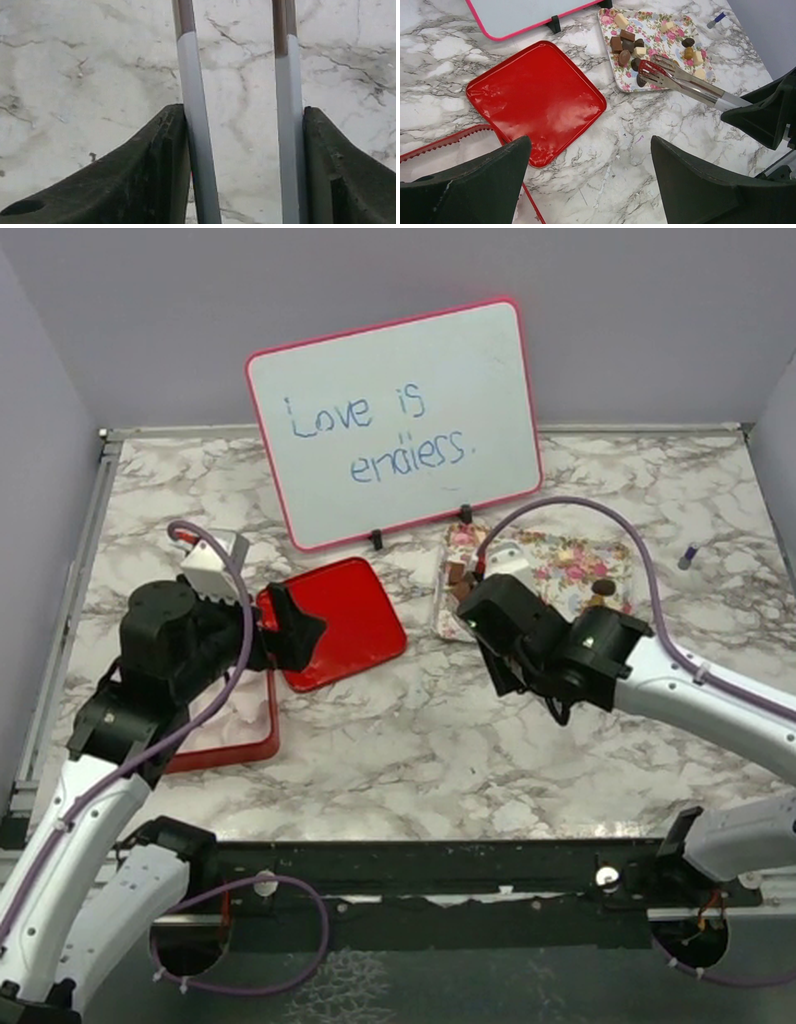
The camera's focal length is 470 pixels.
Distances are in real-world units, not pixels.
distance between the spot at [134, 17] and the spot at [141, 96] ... 48 mm.
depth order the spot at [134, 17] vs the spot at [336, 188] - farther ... The spot at [134, 17].
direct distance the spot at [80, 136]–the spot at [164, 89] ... 57 mm.
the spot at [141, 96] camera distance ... 292 mm.
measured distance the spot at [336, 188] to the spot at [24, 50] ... 238 mm.
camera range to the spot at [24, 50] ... 281 mm.
